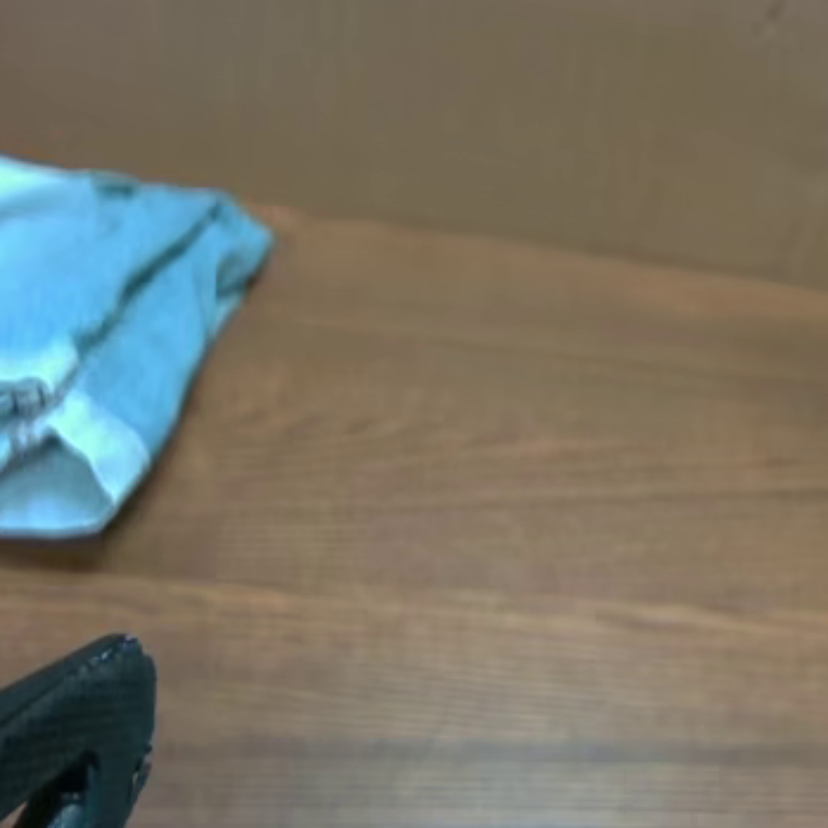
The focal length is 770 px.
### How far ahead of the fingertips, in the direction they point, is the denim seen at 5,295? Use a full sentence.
The remaining forward travel before the fingers are even with the denim seen at 5,295 is 279 mm.

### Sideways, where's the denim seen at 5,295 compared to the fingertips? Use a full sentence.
The off-center distance of the denim seen at 5,295 from the gripper centerline is 245 mm left.

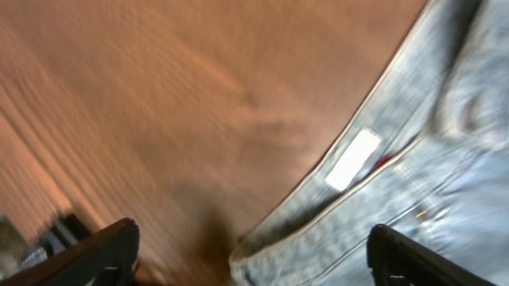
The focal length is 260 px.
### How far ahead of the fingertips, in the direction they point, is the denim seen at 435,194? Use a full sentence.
The remaining forward travel before the fingers are even with the denim seen at 435,194 is 98 mm.

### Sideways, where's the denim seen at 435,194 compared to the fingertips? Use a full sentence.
The off-center distance of the denim seen at 435,194 from the gripper centerline is 147 mm right.

